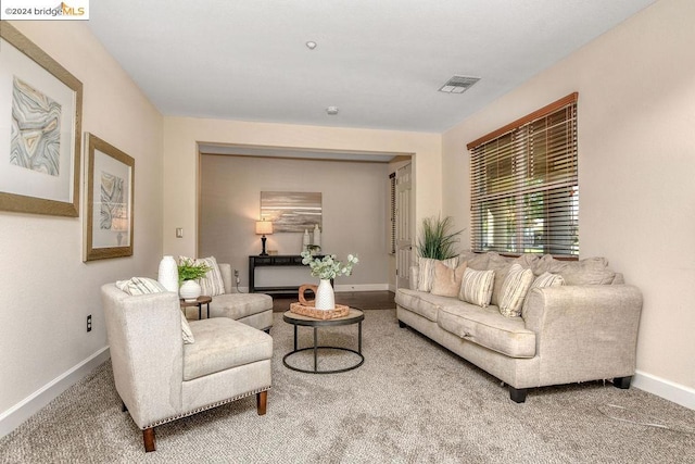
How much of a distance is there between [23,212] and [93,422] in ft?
3.97

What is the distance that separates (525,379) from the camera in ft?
8.14

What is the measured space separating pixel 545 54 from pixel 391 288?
5105 mm

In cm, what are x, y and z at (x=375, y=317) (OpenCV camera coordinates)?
(35, 109, 505)

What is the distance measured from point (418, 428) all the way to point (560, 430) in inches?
29.5

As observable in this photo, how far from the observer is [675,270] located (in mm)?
2512

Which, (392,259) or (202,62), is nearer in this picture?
(202,62)

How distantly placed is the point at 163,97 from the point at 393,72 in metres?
2.49

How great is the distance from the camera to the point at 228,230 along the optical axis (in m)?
7.11

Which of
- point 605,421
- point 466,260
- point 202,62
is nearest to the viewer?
point 605,421

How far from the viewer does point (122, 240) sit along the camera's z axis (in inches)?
141

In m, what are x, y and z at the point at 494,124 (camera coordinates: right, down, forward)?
(1.65, -1.21, 4.46)

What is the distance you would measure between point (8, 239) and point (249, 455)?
1.66m

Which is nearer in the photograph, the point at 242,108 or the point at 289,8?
the point at 289,8

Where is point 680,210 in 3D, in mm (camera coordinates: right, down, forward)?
(2083, -136, 2486)

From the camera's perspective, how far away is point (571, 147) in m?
3.37

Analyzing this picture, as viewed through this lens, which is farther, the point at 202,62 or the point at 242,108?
the point at 242,108

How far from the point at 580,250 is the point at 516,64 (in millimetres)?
1706

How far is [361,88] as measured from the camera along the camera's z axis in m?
4.05

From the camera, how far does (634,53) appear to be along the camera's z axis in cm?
279

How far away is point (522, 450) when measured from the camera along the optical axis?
1.90 m

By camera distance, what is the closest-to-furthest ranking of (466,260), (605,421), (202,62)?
(605,421) < (202,62) < (466,260)

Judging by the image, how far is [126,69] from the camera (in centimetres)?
360
